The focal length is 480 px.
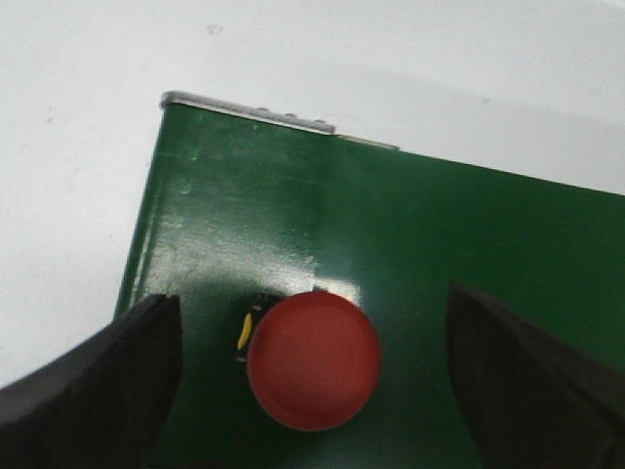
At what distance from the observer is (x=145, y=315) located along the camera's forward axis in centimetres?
10.2

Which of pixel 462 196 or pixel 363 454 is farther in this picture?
pixel 462 196

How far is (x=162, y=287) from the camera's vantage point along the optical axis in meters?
0.20

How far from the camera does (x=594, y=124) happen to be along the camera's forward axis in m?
0.33

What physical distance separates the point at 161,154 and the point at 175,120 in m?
0.02

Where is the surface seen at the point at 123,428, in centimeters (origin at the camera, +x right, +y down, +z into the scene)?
(-3.5, 3.9, 8.8)

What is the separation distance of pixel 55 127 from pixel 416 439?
24.8 cm

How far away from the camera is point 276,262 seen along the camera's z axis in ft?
0.69

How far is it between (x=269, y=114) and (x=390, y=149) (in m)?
0.06

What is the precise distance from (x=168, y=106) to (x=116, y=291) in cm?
11.2

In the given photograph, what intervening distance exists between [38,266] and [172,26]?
157mm

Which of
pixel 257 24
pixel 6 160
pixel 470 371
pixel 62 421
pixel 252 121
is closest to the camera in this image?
pixel 62 421

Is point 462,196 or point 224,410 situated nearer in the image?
point 224,410

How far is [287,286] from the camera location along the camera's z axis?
21.0cm

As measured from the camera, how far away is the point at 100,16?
286 millimetres

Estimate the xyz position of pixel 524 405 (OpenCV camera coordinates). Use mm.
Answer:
(37, 34, 85)

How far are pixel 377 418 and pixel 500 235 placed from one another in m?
0.10

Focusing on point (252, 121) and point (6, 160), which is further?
point (6, 160)

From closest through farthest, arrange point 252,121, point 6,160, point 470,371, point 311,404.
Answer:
point 470,371
point 311,404
point 252,121
point 6,160

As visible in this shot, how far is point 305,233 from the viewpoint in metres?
0.21

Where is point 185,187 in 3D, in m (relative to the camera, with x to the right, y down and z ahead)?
(-0.056, -0.011, 0.208)

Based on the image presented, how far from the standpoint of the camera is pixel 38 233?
0.26 metres

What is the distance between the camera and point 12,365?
25.1cm
